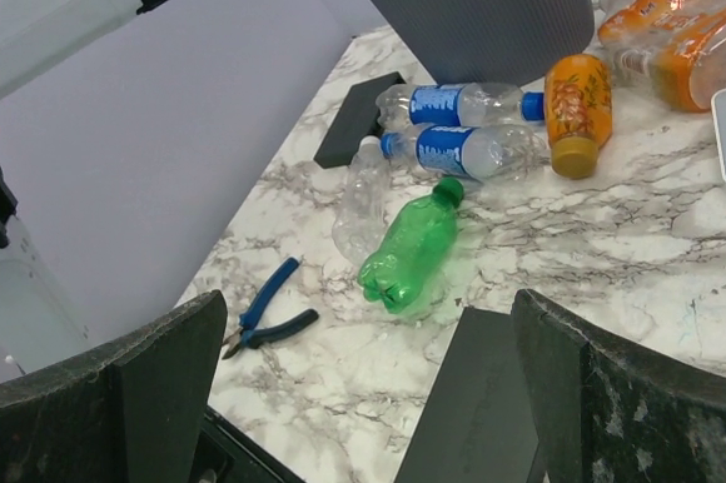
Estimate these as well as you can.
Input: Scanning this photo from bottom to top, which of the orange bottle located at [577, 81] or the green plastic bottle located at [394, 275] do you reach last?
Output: the orange bottle
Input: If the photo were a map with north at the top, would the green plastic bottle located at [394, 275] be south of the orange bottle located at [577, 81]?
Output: yes
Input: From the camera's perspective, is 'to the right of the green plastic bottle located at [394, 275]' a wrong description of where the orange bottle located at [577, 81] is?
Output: no
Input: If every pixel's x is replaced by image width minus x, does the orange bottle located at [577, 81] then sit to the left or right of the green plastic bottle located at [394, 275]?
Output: left
